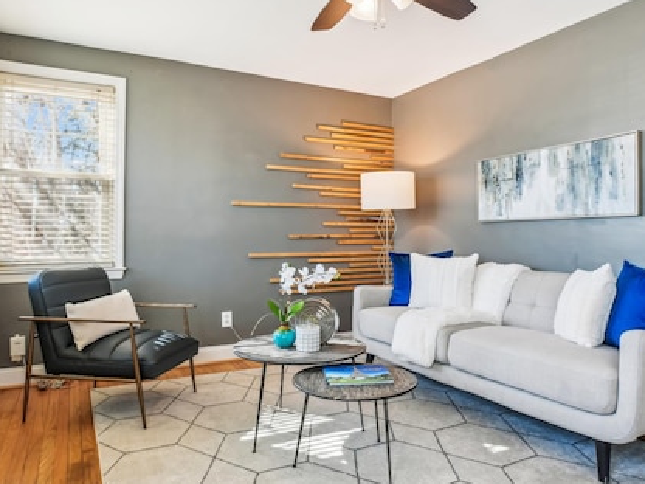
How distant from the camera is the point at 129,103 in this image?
153 inches

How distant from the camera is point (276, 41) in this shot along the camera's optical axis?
11.7 ft

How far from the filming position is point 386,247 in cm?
494

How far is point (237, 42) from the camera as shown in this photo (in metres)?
3.61

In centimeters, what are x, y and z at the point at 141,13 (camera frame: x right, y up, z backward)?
(-113, 144, -317)

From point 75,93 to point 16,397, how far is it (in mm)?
2154

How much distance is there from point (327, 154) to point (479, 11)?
1974 millimetres

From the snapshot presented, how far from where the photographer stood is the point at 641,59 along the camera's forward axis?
2799 mm

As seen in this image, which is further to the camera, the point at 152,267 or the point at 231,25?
the point at 152,267

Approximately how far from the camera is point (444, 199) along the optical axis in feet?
14.2

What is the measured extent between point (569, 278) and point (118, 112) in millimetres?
3361

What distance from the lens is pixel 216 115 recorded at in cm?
417

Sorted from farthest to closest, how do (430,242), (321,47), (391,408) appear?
(430,242), (321,47), (391,408)

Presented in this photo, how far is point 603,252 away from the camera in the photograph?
119 inches

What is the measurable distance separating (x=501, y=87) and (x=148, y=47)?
8.78 feet

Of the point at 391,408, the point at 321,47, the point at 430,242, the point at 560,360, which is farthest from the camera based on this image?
the point at 430,242

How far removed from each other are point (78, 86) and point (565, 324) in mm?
3679

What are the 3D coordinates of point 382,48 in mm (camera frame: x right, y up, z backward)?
(450, 1440, -3674)

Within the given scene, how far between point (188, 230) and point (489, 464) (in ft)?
9.29

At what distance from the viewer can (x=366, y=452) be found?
7.80 feet

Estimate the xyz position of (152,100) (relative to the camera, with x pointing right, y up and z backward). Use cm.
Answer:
(-133, 112, -395)

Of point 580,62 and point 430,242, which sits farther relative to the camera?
point 430,242

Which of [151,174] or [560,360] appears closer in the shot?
[560,360]
